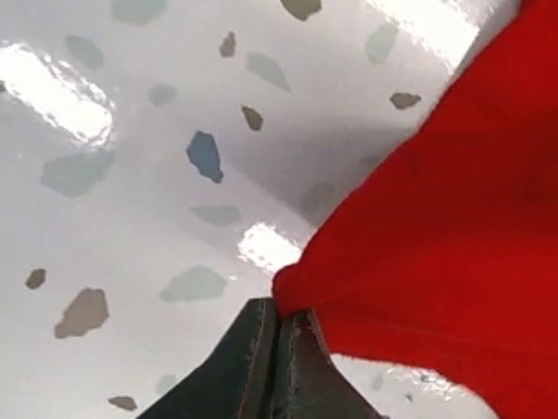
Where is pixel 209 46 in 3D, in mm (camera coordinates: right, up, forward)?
(-19, 46, 203)

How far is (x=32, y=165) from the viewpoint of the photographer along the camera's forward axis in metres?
0.210

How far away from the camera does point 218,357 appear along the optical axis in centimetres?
11.0

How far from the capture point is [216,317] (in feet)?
0.746

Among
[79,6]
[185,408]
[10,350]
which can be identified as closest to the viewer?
[185,408]

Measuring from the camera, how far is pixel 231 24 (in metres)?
0.201

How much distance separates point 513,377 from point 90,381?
13.8cm

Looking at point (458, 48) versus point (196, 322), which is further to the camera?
point (196, 322)

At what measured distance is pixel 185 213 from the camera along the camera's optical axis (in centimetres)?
21.7

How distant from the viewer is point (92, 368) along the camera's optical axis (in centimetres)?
23.0

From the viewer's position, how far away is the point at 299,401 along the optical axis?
9.1cm

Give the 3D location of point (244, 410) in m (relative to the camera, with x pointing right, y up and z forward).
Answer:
(-0.004, -0.025, 0.089)

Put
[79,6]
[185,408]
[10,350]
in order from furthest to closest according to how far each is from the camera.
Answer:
[10,350]
[79,6]
[185,408]

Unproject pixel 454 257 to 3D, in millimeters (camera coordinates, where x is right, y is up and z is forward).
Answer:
(54, -15, 216)

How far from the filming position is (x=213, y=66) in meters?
0.204

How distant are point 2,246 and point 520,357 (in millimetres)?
166

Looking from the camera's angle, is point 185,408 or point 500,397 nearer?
point 185,408

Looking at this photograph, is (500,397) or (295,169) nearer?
(295,169)

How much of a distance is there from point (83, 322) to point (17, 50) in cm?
8.4

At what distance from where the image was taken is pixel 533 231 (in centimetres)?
21.7

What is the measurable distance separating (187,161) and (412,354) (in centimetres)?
9.5

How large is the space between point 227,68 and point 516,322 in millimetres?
120

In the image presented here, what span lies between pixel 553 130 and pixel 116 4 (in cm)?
13.5
